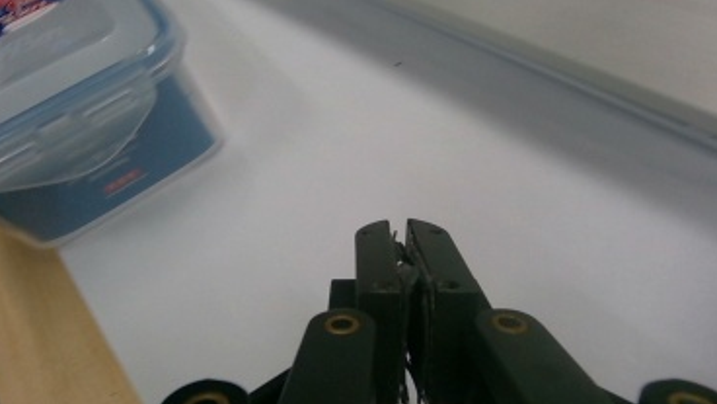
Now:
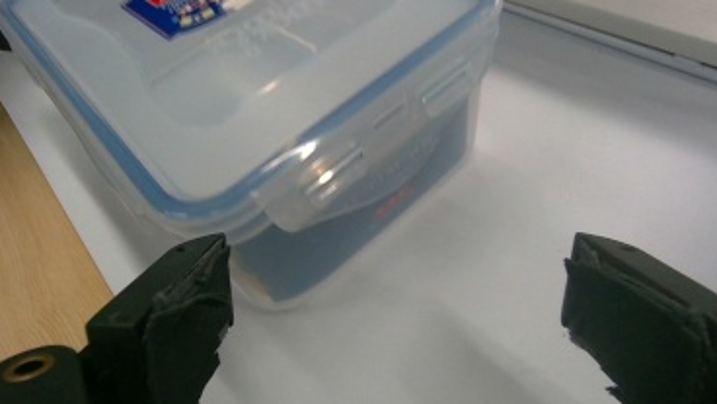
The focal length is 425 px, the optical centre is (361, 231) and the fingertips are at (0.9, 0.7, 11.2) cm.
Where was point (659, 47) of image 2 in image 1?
[674, 117]
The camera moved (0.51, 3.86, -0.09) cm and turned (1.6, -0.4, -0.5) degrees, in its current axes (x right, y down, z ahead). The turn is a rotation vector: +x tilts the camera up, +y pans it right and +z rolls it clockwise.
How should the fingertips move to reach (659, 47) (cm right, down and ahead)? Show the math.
Match in image 1: (674, 117)
Lens distortion: small
Corrected for the turn = (674, 117) rotated by (-1.6, 0.4, 0.5) degrees = (677, 132)
Parallax in y = 132 - 47 = 85 px
Pixels from centre = 132 - 231 = -99 px
Depth = (focal length * move down - pixels from centre * move ahead) / parallax = (425 * 3.86 - (-99) * (-0.09)) / 85 = (1640.5 - 8.91) / 85 = 1631.59 / 85 = 19.2 cm
Right of the camera: about 13.6 cm
Down from the camera: about -8.4 cm
Offset = (right, down, depth) - fingertips = (13.6, -8.4, 19.2) - (0.9, 0.7, 11.2) = (12.7, -9.1, 8.0) cm
Would the fingertips close on that exact spot? no
